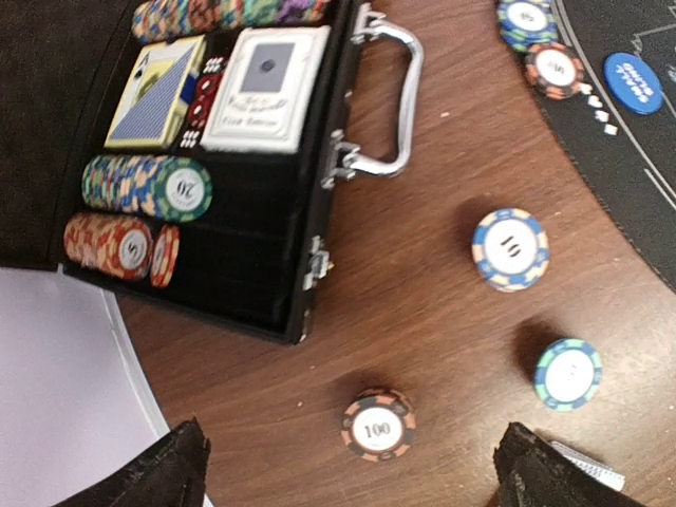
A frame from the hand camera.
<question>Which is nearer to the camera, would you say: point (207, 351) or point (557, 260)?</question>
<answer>point (557, 260)</answer>
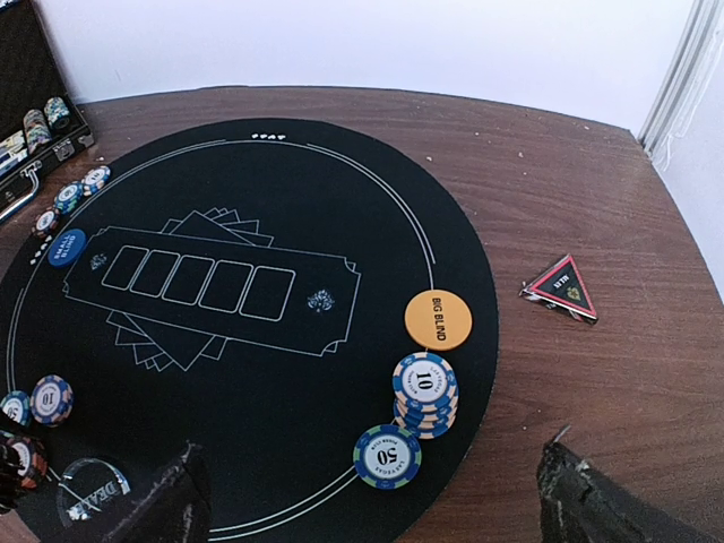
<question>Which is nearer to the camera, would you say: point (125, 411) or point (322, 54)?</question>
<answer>point (125, 411)</answer>
